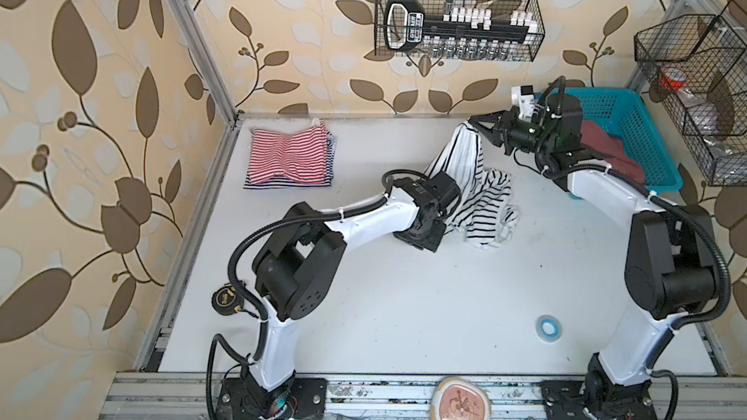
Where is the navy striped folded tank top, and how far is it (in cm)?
(332, 139), 116.0 cm
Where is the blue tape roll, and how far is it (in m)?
(548, 327), 0.845 m
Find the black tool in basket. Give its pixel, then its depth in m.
(406, 24), 0.850 m
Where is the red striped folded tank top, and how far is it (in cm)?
(303, 157), 109.8 cm
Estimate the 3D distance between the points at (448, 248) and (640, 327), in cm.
45.7
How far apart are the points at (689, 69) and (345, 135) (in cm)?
86.4
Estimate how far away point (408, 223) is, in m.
0.66
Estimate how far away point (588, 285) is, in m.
0.90
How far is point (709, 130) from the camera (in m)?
0.76
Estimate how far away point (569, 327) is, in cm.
84.4
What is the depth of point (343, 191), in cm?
105.7
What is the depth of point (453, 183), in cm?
76.2
